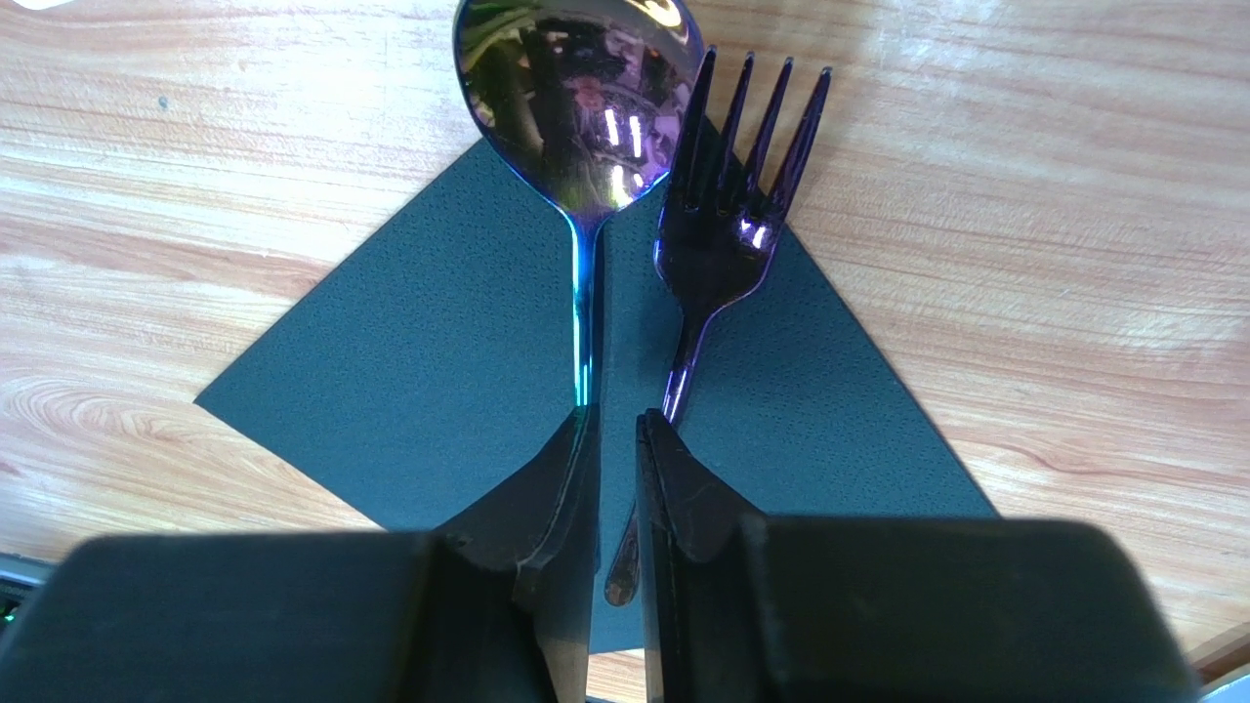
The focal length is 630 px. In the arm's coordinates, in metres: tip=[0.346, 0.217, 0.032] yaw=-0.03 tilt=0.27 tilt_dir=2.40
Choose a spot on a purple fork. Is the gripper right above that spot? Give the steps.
Purple fork: at (726, 220)
Where the gripper would land: (628, 375)
Error right in the image ≈ 0.022 m
Error up in the image ≈ 0.050 m
Image right, in the arm's axes = (cos(yaw), sin(yaw)) = (cos(-0.03), sin(-0.03)) = (1.000, -0.030)
Image up, in the arm's axes = (-sin(yaw), cos(yaw)) = (0.030, 1.000)
Move = error right × image right + error up × image up = 0.022 × (1.000, -0.030) + 0.050 × (0.030, 1.000) = (0.024, 0.049) m
Goal = tip + move = (0.346, 0.217) + (0.024, 0.049) = (0.370, 0.266) m
Distance to move = √(0.024² + 0.049²) = 0.055 m
Lined up (within 0.02 m)? 0.055 ≥ 0.02, so no
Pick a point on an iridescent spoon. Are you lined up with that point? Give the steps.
Iridescent spoon: at (580, 88)
Where the gripper would land: (628, 375)
Error right in the image ≈ -0.004 m
Error up in the image ≈ 0.076 m
Image right, in the arm's axes = (cos(yaw), sin(yaw)) = (cos(-0.03), sin(-0.03)) = (1.000, -0.030)
Image up, in the arm's axes = (-sin(yaw), cos(yaw)) = (0.030, 1.000)
Move = error right × image right + error up × image up = -0.004 × (1.000, -0.030) + 0.076 × (0.030, 1.000) = (-0.002, 0.076) m
Goal = tip + move = (0.346, 0.217) + (-0.002, 0.076) = (0.344, 0.293) m
Distance to move = √((-0.002)² + 0.076²) = 0.076 m
Lined up (within 0.02 m)? 0.076 ≥ 0.02, so no
